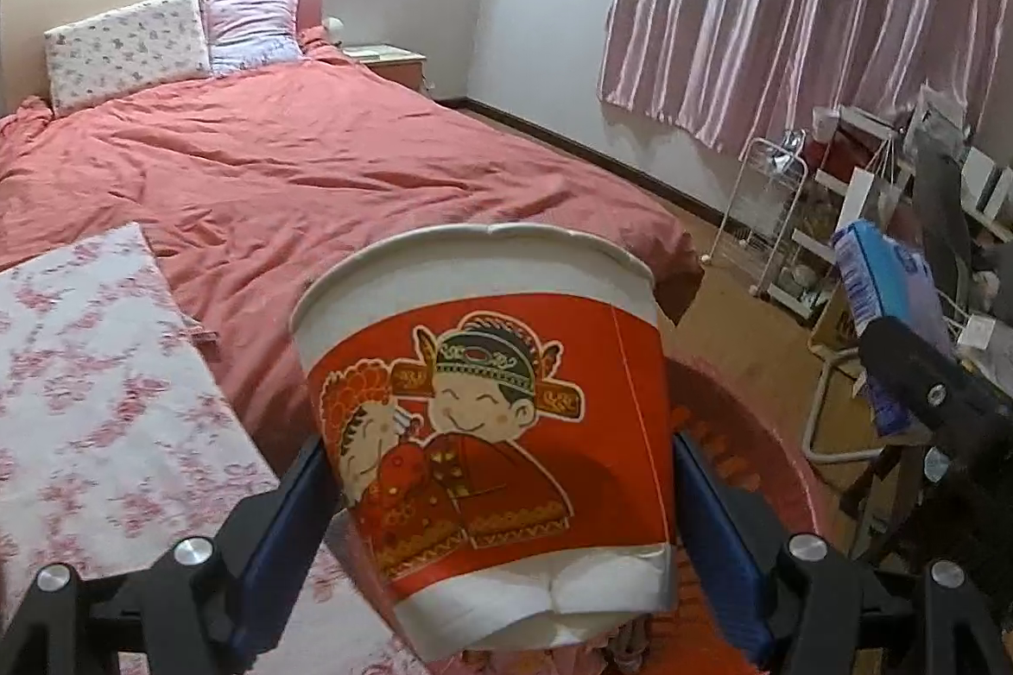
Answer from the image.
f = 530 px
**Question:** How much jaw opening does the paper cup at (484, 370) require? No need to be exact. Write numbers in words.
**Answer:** Seven centimetres

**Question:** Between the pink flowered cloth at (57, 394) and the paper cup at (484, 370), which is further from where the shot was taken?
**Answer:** The pink flowered cloth

